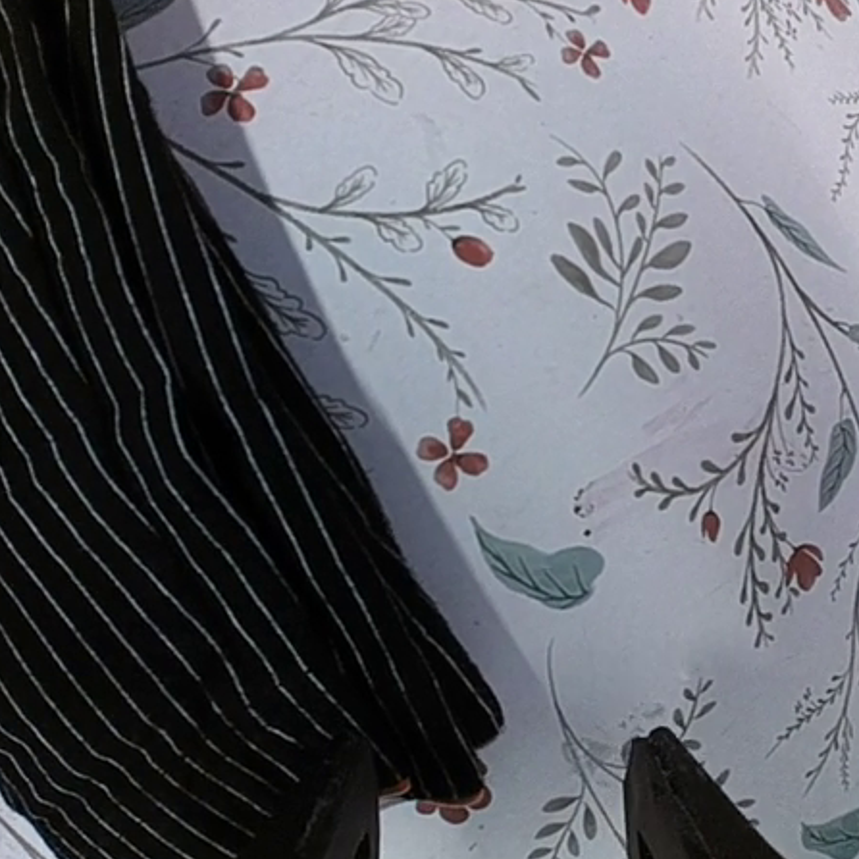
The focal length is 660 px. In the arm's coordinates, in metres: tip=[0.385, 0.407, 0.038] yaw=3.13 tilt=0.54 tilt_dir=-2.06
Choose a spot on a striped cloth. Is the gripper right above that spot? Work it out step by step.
Striped cloth: pixel (147, 592)
Spot straight below the gripper: (473, 715)
Gap right in the picture ≈ -0.056 m
Gap up in the picture ≈ 0.025 m
Picture right, in the arm's axes = (cos(yaw), sin(yaw)) = (cos(3.13), sin(3.13)) = (-1.000, 0.012)
Picture up, in the arm's axes = (-sin(yaw), cos(yaw)) = (-0.012, -1.000)
Move = gap right × picture right + gap up × picture up = -0.056 × (-1.000, 0.012) + 0.025 × (-0.012, -1.000) = (0.056, -0.026) m
Target = tip + move = (0.385, 0.407) + (0.056, -0.026) = (0.441, 0.381) m
Length of the move = √(0.056² + (-0.026)²) = 0.062 m
Lined up (within 0.02 m)? 0.062 ≥ 0.02, so no
